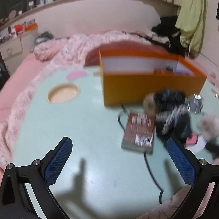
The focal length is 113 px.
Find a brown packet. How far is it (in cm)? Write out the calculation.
Position in the image: (139, 132)
Edge pixels: (124, 129), (154, 134)
Apparent size = √((154 − 124)² + (134 − 129)²) = 30 px
Physical size ≈ 4.0 cm
Distance from the camera = focal length × physical size ÷ apparent size = 113 × 4.0 ÷ 30 = 15.1 cm
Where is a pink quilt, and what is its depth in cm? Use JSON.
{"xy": [51, 52], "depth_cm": 73.8}
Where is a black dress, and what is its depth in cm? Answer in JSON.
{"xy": [171, 109], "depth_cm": 13.9}
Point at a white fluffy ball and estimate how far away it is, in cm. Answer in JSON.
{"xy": [211, 125], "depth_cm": 13.9}
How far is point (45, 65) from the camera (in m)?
0.679
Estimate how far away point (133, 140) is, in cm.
13.7
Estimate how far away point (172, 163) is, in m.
0.130
